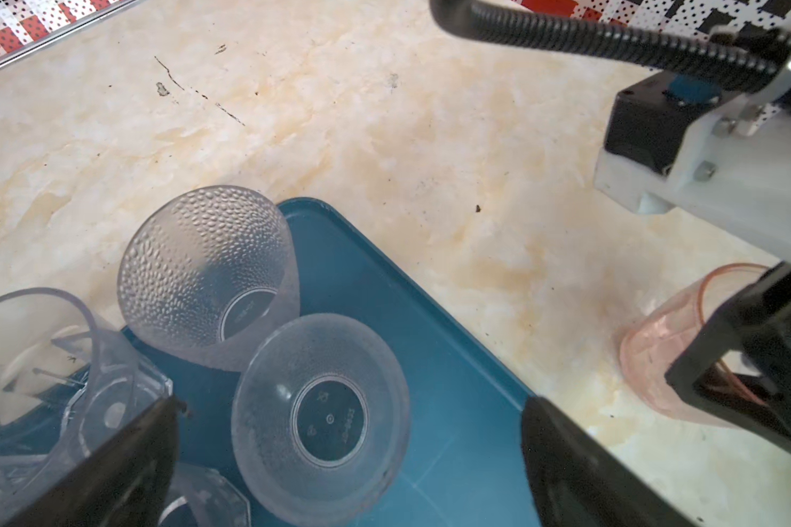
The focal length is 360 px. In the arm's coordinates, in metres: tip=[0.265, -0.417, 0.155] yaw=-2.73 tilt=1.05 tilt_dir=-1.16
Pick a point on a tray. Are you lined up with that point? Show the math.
Tray: at (460, 492)
Where the gripper would land if lowered vertically: (348, 444)
Offset right in the picture ≈ 0.064 m
Offset up in the picture ≈ -0.021 m
Picture right, in the arm's axes = (cos(yaw), sin(yaw)) = (cos(-2.73), sin(-2.73)) = (-0.916, -0.400)
Picture up, in the arm's axes = (-sin(yaw), cos(yaw)) = (0.400, -0.916)
Move = offset right × picture right + offset up × picture up = 0.064 × (-0.916, -0.400) + (-0.021) × (0.400, -0.916) = (-0.067, -0.006) m
Target = tip + move = (0.265, -0.417) + (-0.067, -0.006) = (0.198, -0.423) m
Distance to move = √((-0.067)² + (-0.006)²) = 0.067 m
Lined up (within 0.02 m)? 0.067 ≥ 0.02, so no
